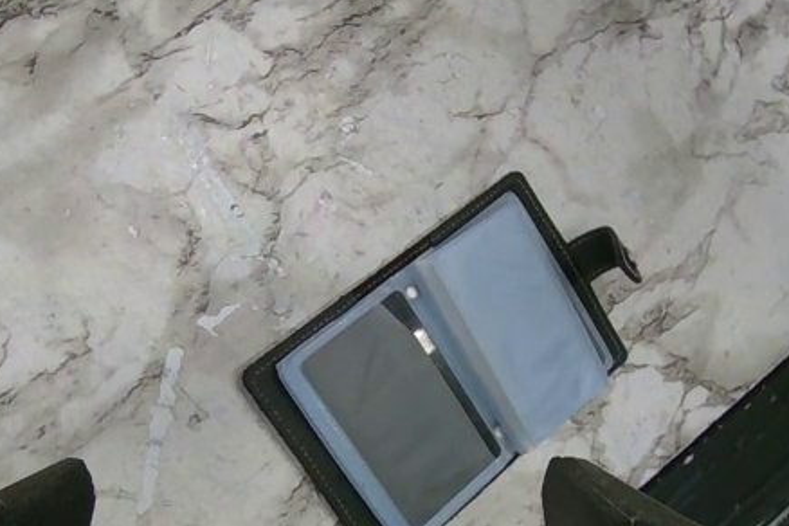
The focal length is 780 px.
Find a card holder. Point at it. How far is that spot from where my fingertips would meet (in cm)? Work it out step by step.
Where the fingertips would meet: pixel (316, 474), depth ≈ 14.9 cm
Card holder: pixel (445, 366), depth ≈ 32.7 cm
Ahead = object depth − fingertip depth = 32.7 − 14.9 = 17.8 cm
Right of the fingertips ≈ 4.5 cm
Down from the fingertips ≈ -2.3 cm
Distance = √(ahead² + right² + down²) = √(17.8² + 4.5² + (-2.3)²) = 18.5 cm
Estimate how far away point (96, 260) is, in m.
0.284
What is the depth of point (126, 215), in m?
0.288
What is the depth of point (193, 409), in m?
0.297
